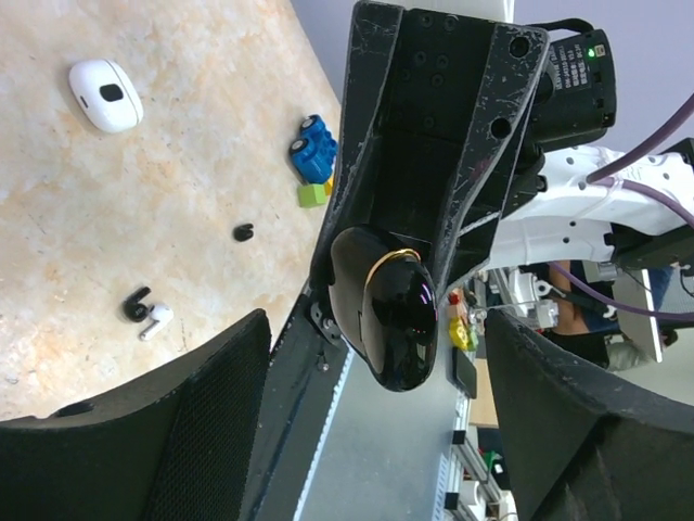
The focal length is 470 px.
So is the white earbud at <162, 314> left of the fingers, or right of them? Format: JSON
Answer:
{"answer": "left"}
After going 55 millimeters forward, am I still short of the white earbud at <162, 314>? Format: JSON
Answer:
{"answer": true}
